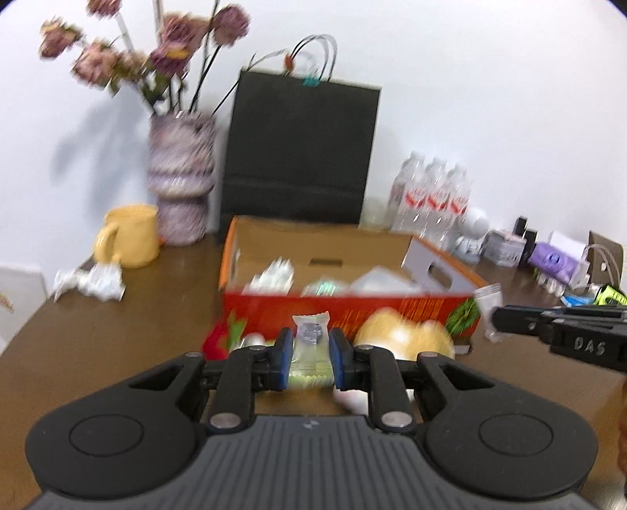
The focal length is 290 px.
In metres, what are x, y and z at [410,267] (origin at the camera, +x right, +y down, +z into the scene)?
(0.181, 0.008, 0.521)

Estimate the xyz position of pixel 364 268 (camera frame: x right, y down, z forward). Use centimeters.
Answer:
(9.3, 0.9, 52.1)

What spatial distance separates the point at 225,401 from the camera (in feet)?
0.22

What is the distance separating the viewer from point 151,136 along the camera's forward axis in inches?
16.52

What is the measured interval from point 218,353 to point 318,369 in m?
0.13

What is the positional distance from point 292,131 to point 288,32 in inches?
9.88

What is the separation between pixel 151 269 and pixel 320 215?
30.5 cm

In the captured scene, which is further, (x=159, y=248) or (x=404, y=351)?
(x=159, y=248)

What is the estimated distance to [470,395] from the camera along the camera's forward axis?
0.208ft

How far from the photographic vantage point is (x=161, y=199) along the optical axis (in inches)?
18.73

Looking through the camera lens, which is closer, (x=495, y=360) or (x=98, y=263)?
(x=495, y=360)

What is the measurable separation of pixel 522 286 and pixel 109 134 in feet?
3.33

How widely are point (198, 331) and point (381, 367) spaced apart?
0.861 feet

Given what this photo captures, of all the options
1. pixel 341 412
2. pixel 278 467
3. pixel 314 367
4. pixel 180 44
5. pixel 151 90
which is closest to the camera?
pixel 278 467

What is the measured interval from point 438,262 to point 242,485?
466 millimetres

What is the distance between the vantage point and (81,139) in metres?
0.47

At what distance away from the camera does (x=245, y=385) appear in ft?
0.24

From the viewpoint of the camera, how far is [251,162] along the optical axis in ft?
1.54

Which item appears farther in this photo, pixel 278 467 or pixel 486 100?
pixel 486 100

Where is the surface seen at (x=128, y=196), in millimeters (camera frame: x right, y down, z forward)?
(-414, -149, 552)

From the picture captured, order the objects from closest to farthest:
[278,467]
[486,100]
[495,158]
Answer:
[278,467] < [486,100] < [495,158]

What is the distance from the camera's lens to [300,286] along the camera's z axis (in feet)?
1.41

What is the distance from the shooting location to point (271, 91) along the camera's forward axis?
0.43 metres
